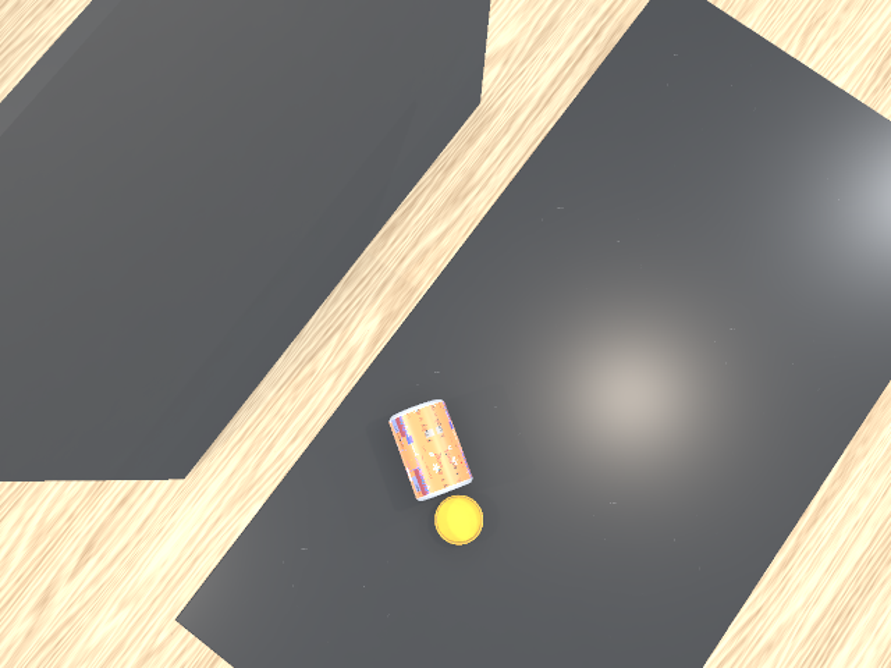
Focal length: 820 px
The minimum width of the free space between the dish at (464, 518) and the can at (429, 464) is 0.8 cm.
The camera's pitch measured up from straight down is 10°.
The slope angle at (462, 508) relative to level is 0°.
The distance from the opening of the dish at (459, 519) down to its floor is 1.2 cm.
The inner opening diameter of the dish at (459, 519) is 5.9 cm.
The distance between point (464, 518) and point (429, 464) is 10.6 cm.
